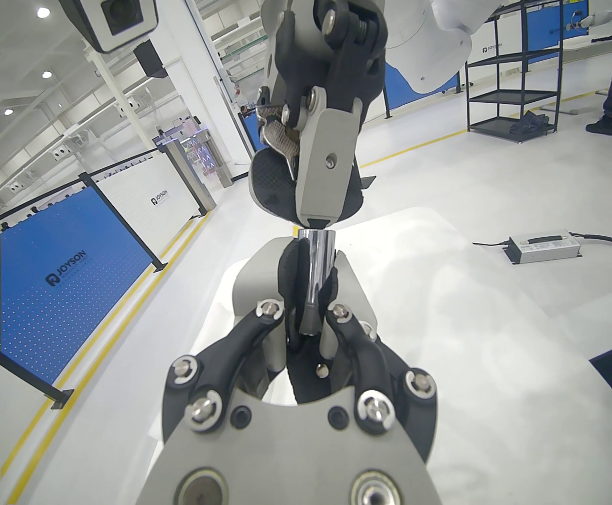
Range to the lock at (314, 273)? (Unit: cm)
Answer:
10
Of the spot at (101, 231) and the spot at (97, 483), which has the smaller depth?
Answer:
spot at (97, 483)
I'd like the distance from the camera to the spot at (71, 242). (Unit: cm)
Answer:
180
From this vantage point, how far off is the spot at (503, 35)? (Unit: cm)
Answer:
343
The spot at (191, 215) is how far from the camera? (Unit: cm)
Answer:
360
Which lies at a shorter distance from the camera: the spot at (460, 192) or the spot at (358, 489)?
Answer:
spot at (358, 489)
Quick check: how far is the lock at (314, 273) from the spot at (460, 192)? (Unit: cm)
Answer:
207
